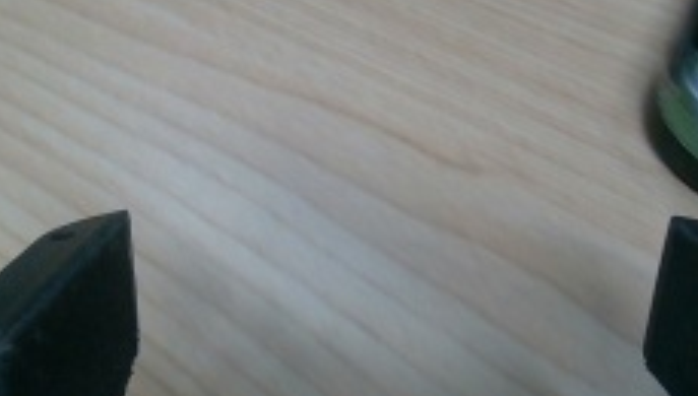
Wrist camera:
what depth is pixel (458, 77) at
A. 6.2 in
B. 13.4 in
C. 4.2 in
D. 9.1 in
-> A.
How much farther from the viewer is pixel (184, 53) than pixel (589, 287)?
A. 1.3 in
B. 2.5 in
-> A.
Which is closer to where the photo was taken from, pixel (303, 41) or pixel (184, 309)?
A. pixel (184, 309)
B. pixel (303, 41)
-> A.
What's the camera depth reading for pixel (483, 333)?
A. 1.1 in
B. 2.3 in
C. 4.8 in
-> C.
How far back from the lens is pixel (507, 376)?
A. 4.7 in
B. 2.9 in
-> A.
What's the straight distance from pixel (507, 376) over to pixel (184, 309)?
A. 2.4 in
B. 0.6 in
C. 1.2 in
-> A.
